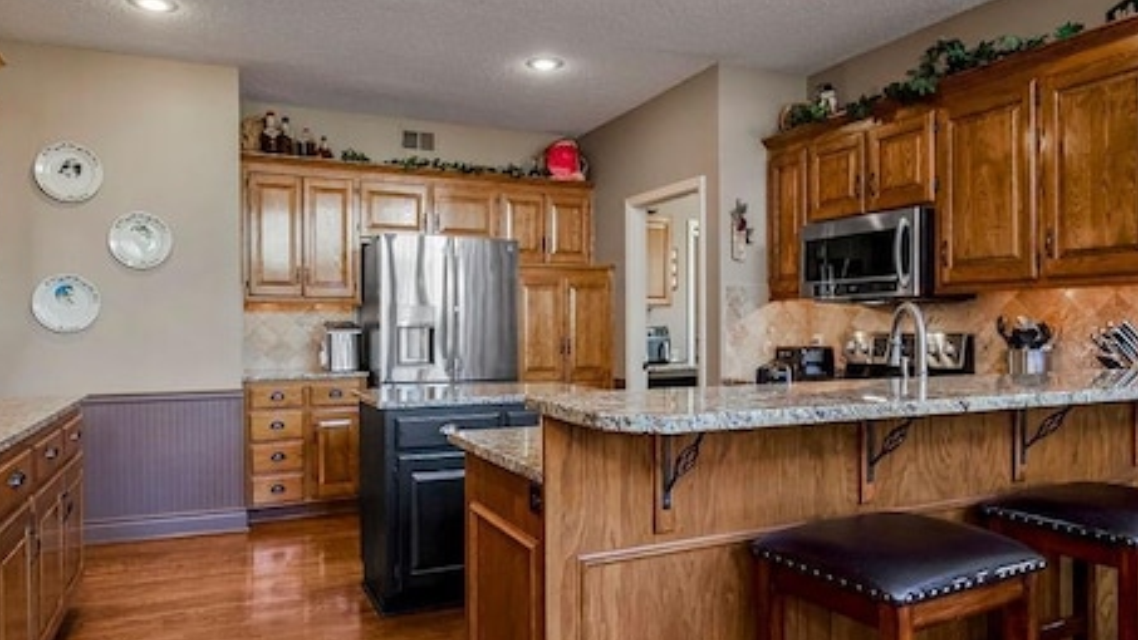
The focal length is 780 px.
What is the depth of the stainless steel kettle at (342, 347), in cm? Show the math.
Endpoints: (342, 321), (342, 374)
Real span ≈ 34.7 cm
Apparent span = 374 − 321 = 53 px
Distance from the camera = focal length × real span / apparent span = 780 × 34.7 / 53 = 510.7 cm
